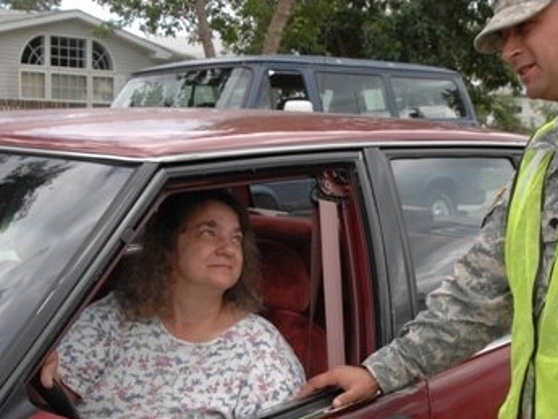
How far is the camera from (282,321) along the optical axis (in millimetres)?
2816

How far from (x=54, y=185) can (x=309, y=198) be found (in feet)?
2.94

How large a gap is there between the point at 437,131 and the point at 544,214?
90 cm

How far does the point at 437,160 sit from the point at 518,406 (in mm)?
968

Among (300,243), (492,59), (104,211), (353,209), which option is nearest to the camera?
(104,211)

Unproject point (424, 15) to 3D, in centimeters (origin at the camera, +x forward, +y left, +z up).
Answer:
(2186, -344, 458)

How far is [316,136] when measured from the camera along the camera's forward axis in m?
2.38

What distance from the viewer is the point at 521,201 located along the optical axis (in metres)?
2.08

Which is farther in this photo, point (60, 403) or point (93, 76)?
point (93, 76)

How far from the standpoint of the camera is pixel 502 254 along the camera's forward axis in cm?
230

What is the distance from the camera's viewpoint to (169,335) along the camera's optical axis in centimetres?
253

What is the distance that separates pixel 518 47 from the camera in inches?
76.8

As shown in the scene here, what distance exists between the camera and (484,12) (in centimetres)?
2254

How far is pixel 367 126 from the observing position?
2697 millimetres

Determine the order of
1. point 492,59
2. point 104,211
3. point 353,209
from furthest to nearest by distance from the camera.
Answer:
point 492,59 > point 353,209 > point 104,211

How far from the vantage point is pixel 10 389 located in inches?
64.6

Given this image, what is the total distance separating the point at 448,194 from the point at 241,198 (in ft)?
2.41

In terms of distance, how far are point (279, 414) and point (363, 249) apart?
0.53m

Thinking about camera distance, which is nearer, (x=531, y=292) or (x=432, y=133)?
(x=531, y=292)

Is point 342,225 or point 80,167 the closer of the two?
point 80,167

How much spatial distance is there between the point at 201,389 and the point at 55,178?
0.68 metres

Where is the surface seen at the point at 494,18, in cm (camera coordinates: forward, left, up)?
(198, -46, 41)

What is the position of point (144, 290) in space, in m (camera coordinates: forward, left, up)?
(2.60, 0.37, -0.22)
